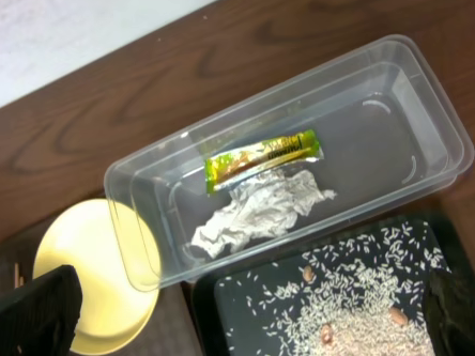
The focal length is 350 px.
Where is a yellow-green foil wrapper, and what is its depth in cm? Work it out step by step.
Location: (240, 163)
Edge pixels: (206, 176), (318, 140)
Size in pixels = √((318 - 206)² + (176 - 140)²) = 118 px
Physical size ≈ 13.4 cm
Depth = focal length × physical size / size in pixels = 350 × 13.4 / 118 = 39.7 cm
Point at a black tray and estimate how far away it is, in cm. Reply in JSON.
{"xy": [441, 237], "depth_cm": 34.7}
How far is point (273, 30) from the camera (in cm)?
44.5
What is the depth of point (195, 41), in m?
0.47
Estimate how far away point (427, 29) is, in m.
0.39
